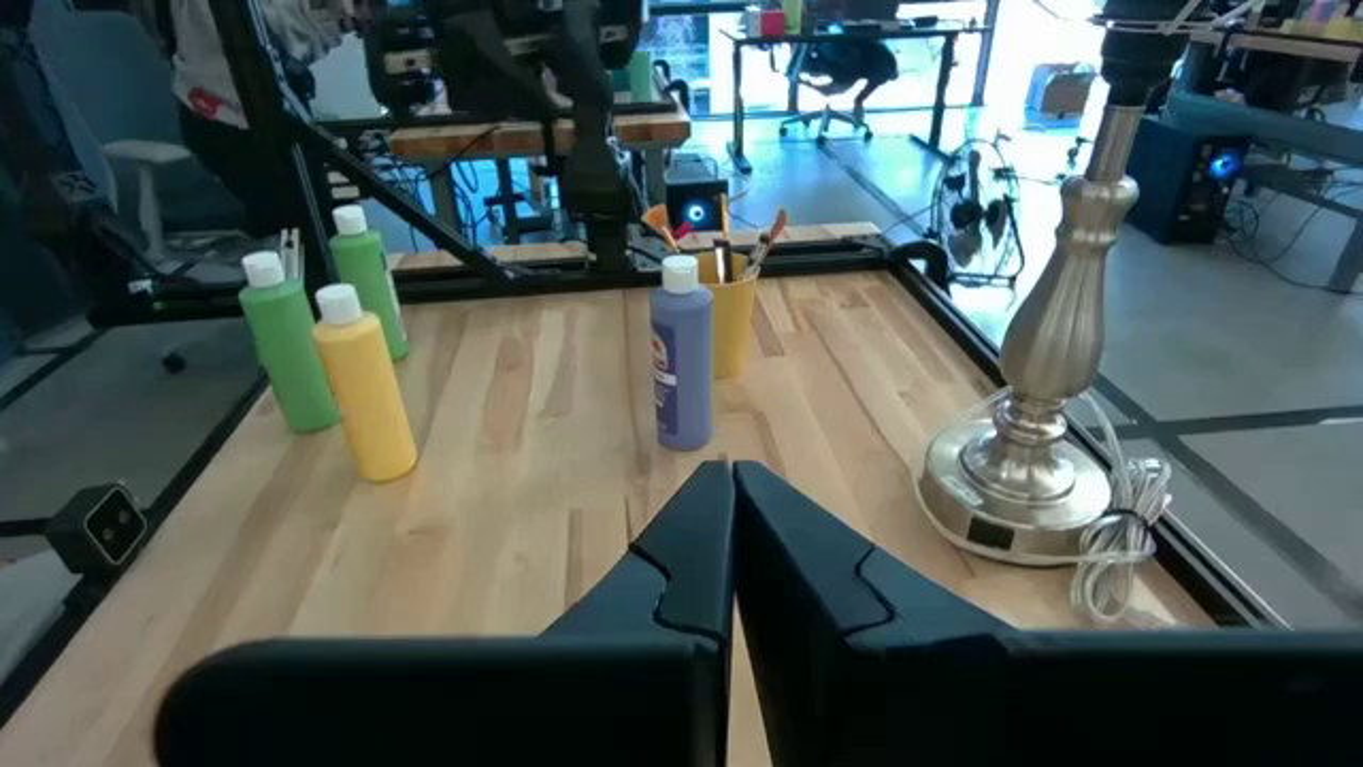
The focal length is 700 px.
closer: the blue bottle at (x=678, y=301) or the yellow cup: the blue bottle
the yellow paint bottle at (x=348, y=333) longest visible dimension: 6.5 in
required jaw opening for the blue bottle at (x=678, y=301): 1.8 in
